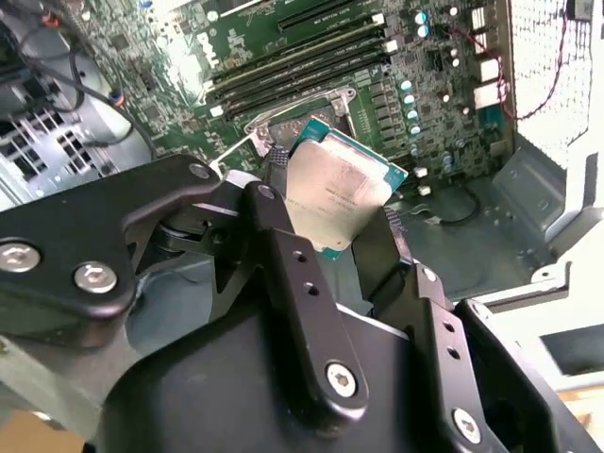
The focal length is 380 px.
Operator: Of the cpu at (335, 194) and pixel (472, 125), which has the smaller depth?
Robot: the cpu at (335, 194)
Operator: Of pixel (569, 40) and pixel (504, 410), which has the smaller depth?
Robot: pixel (504, 410)
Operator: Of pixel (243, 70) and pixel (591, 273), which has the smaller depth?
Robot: pixel (591, 273)
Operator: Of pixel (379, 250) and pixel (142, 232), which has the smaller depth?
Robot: pixel (142, 232)
